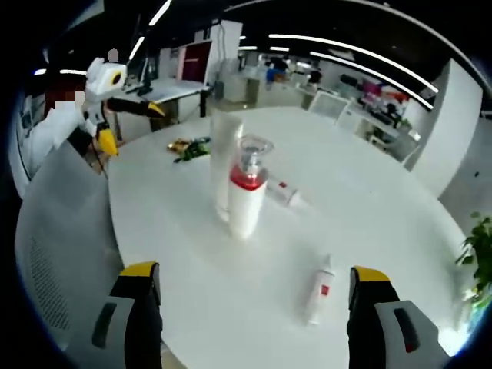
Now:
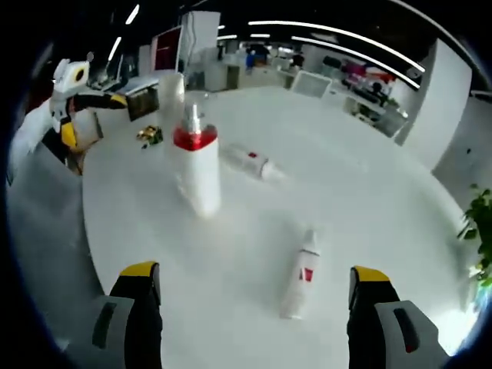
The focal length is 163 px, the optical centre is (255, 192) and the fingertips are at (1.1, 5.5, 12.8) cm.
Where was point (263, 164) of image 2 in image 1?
[291, 195]
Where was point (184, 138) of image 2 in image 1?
[242, 179]
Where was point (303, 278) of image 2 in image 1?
[320, 292]
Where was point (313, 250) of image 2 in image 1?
[329, 271]
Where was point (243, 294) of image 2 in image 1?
[271, 305]
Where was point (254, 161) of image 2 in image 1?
[284, 191]
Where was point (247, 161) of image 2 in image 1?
[278, 191]
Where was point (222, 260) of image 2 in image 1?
[254, 277]
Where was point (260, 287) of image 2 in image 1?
[286, 300]
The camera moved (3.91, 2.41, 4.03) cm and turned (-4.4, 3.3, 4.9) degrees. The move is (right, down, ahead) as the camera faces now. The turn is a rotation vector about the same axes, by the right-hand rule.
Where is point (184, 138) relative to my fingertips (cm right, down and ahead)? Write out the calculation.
In image 1: (242, 179)
Lens distortion: too large to triangulate
Depth: about 13.9 cm
Right of the camera: about -6.8 cm
Down from the camera: about -5.1 cm
From the fingertips = (right, down, depth) - fingertips = (-6.8, -5.1, 13.9) - (1.1, 5.5, 12.8) = (-7.9, -10.6, 1.1) cm
Between the fingers? no
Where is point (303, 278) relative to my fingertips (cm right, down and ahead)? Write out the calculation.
In image 1: (320, 292)
Lens distortion: too large to triangulate
Depth: about 15.6 cm
Right of the camera: about 5.2 cm
Down from the camera: about 9.4 cm
From the fingertips = (right, down, depth) - fingertips = (5.2, 9.4, 15.6) - (1.1, 5.5, 12.8) = (4.1, 3.9, 2.8) cm
Between the fingers? no
